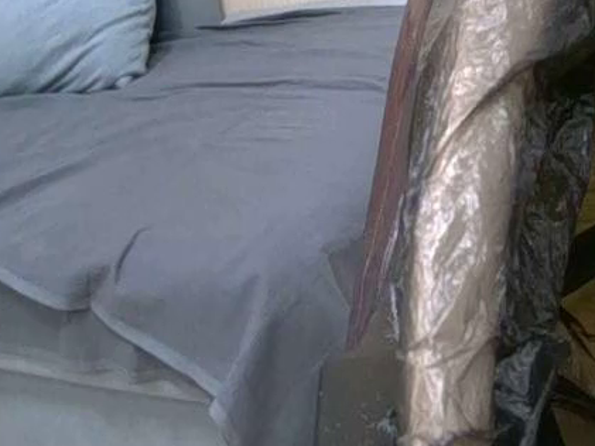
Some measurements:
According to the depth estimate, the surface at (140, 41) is 1.143 metres from the camera.
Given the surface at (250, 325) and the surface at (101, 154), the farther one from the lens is the surface at (101, 154).
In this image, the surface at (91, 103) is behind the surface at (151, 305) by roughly 0.437 metres.
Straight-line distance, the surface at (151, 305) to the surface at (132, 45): 0.595 metres.
